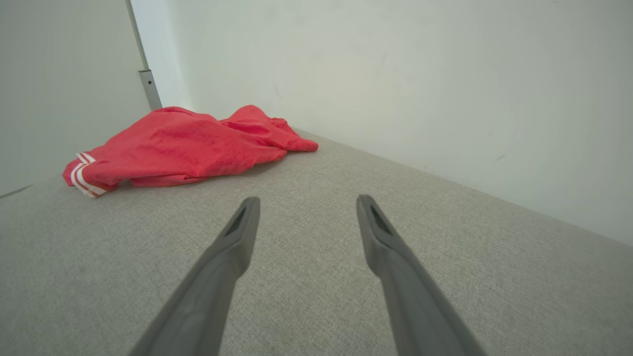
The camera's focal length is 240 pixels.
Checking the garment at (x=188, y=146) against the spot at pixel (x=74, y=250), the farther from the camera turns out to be the garment at (x=188, y=146).
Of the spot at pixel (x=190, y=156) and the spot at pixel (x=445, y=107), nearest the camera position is the spot at pixel (x=190, y=156).
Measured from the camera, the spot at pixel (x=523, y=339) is 155 mm away.
